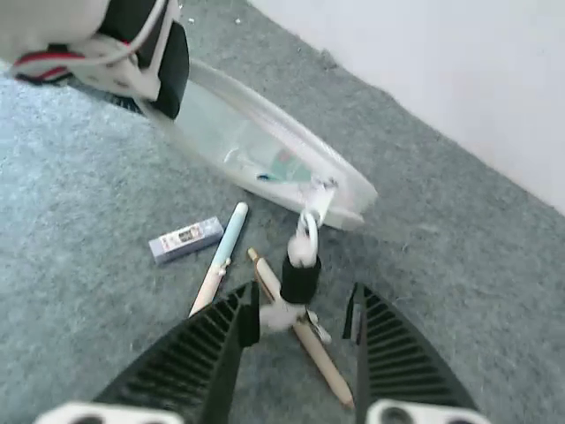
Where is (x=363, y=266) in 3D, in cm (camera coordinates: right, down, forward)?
(6.5, 4.8, 35.6)

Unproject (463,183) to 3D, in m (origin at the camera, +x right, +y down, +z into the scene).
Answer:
(0.190, -0.032, 0.441)

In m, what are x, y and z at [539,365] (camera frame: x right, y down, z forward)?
(0.201, 0.123, 0.321)

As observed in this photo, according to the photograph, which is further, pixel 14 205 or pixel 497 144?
pixel 497 144

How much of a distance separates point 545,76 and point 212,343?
1.369 feet

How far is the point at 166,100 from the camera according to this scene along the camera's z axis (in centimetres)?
16.8

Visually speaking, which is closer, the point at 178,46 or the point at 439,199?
the point at 178,46

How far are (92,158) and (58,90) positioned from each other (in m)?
0.118

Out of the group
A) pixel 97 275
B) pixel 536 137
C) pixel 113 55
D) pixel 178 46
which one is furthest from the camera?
pixel 536 137

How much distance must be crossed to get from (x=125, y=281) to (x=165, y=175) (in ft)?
0.385

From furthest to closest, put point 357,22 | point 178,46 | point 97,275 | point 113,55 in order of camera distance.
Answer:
point 357,22 > point 97,275 > point 178,46 > point 113,55

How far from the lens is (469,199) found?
42.6 cm

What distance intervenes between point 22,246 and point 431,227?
36.5 centimetres

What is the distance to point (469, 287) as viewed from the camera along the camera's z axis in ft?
1.174

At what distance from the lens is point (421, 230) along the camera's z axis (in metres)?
0.391

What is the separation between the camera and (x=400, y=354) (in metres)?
0.093

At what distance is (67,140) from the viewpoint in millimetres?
403

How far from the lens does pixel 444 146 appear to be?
0.475 metres

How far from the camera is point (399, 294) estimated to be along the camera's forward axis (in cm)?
34.4

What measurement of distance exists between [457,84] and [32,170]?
1.465 feet

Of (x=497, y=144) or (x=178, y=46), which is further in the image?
(x=497, y=144)

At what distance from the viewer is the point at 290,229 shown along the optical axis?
1.216 feet

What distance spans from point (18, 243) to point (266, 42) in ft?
1.313
